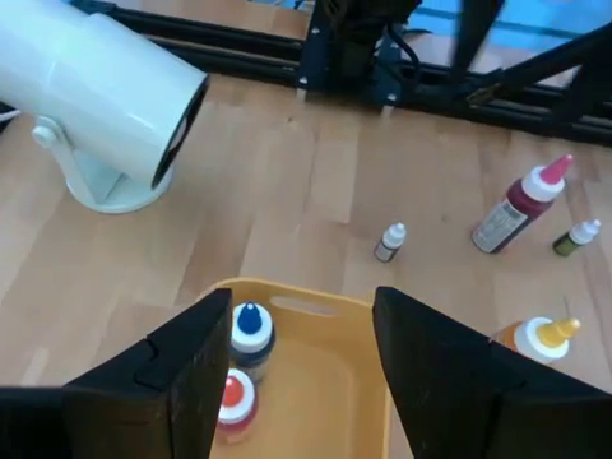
<question>If the arm on the image's right takes whichever of the two is further right, which does it take, the blue-capped bottle at 254,329 or the white cylinder at 60,61?
Options: the white cylinder | the blue-capped bottle</question>
<answer>the blue-capped bottle</answer>
<question>If the items were numbered upward starting from the bottom of the picture, which of the blue-capped bottle at 254,329 or the white cylinder at 60,61 gets the larger number?
Options: the blue-capped bottle | the white cylinder</question>
<answer>the white cylinder</answer>
<question>If a horizontal line swept up the image from its bottom edge, which would it touch first, the blue-capped bottle at 254,329 or the red-capped food coloring bottle at 534,191?
Options: the red-capped food coloring bottle | the blue-capped bottle</question>
<answer>the blue-capped bottle</answer>
<question>If a person looks straight into the lens, is the white cylinder at 60,61 on their left side relative to the red-capped food coloring bottle at 534,191?
Options: yes | no</question>
<answer>no</answer>
<question>Scanning the image from left to right, is the white cap at 585,230 passed before the blue-capped bottle at 254,329?
Options: no | yes</question>
<answer>no</answer>
<question>Of the gripper's right or left sides in the wrist camera view, which one has the red-capped food coloring bottle at 534,191?
Options: right | left</question>
<answer>right</answer>
